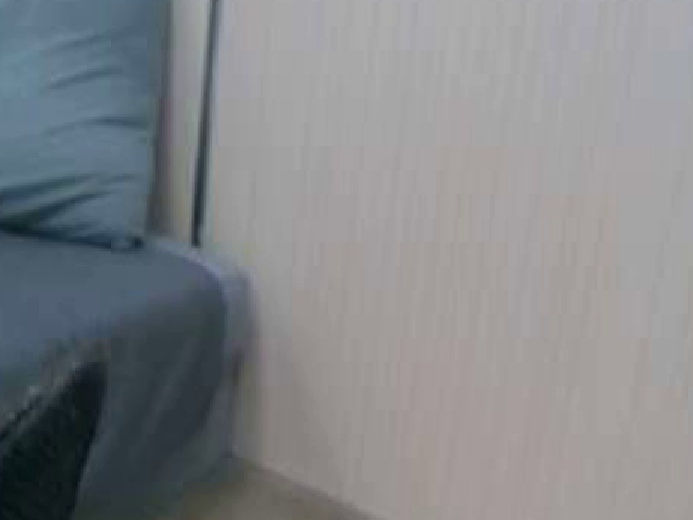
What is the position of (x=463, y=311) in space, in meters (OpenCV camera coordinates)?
(0.187, 0.064, 1.174)

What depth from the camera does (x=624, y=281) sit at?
1.063 meters

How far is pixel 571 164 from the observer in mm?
1077

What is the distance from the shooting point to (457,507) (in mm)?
1221

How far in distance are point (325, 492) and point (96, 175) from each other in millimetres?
571

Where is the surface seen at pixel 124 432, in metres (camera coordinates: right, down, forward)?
(-0.299, 0.174, 0.978)

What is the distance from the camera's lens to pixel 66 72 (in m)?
1.228

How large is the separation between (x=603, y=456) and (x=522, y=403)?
13.7cm

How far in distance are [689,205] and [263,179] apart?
0.688 meters

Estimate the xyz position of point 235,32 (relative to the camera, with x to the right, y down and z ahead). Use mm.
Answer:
(-191, -290, 1296)

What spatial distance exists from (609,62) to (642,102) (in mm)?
63

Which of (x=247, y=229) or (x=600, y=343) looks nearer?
(x=600, y=343)

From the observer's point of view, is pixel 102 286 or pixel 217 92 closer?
pixel 102 286

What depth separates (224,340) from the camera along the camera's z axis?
1.235 meters

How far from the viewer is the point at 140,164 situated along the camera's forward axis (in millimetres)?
1260

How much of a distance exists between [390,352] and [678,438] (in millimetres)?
463

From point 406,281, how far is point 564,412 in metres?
0.297

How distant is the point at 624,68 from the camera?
1.031 meters

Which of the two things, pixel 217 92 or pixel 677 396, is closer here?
pixel 677 396

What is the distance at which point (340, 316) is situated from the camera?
4.176 ft

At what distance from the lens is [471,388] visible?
1.185 m
